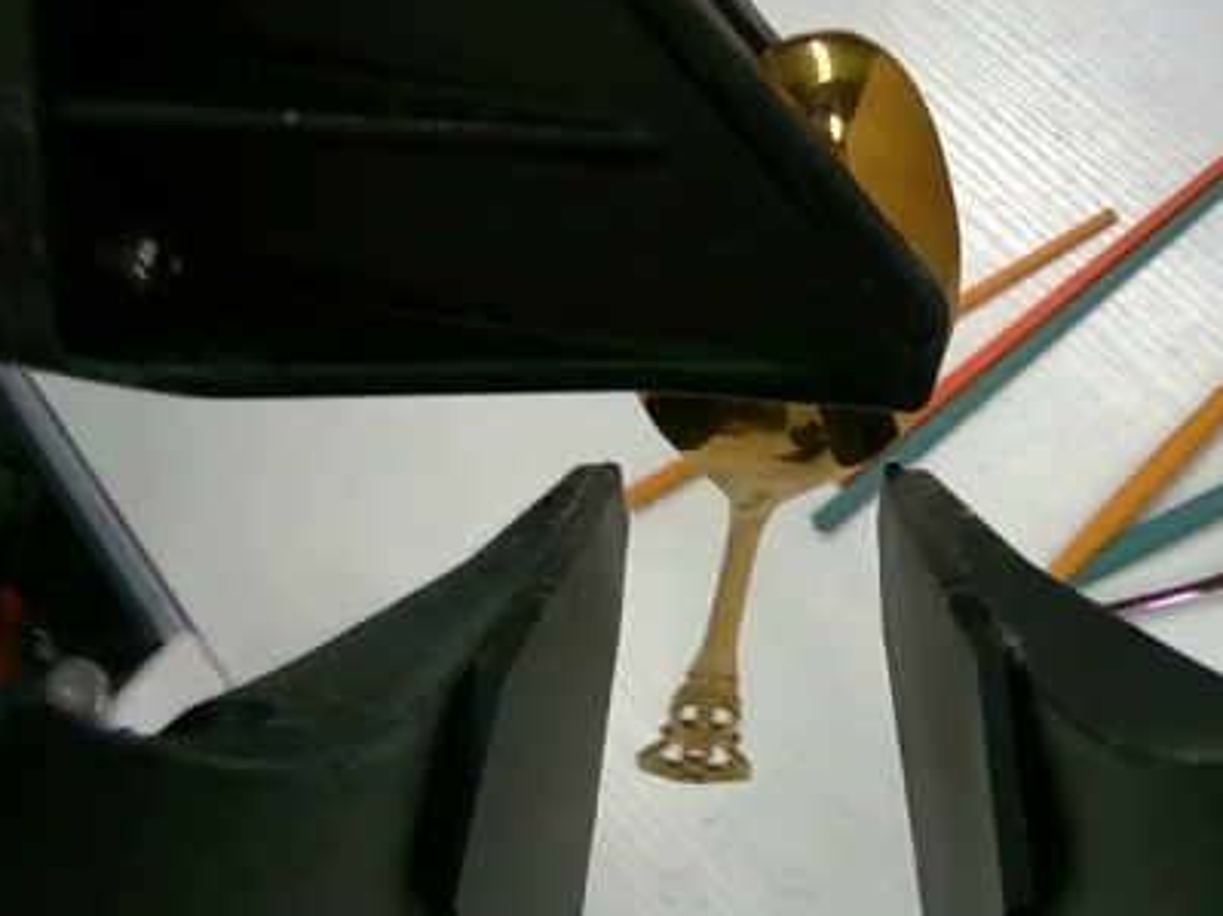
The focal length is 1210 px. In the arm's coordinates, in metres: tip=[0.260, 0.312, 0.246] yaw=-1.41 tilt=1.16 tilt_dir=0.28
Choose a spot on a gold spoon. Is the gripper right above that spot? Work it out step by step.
Gold spoon: at (767, 451)
Spot straight below the gripper: (980, 607)
Gap right in the picture ≈ 0.009 m (measured in the arm's xy plane; from this camera angle, the point appears left of the landing spot)
Gap up in the picture ≈ 0.001 m
Picture right, in the arm's axes = (cos(yaw), sin(yaw)) = (cos(-1.41), sin(-1.41)) = (0.160, -0.987)
Picture up, in the arm's axes = (-sin(yaw), cos(yaw)) = (0.987, 0.160)
Move = gap right * picture right + gap up * picture up = 0.009 * (0.160, -0.987) + 0.001 * (0.987, 0.160) = (0.002, -0.009) m
Goal = tip + move = (0.260, 0.312) + (0.002, -0.009) = (0.262, 0.303) m
Distance to move = sqrt(0.002^2 + (-0.009)^2) = 0.009 m
Lined up (within 0.02 m)? 0.009 < 0.02, so yes
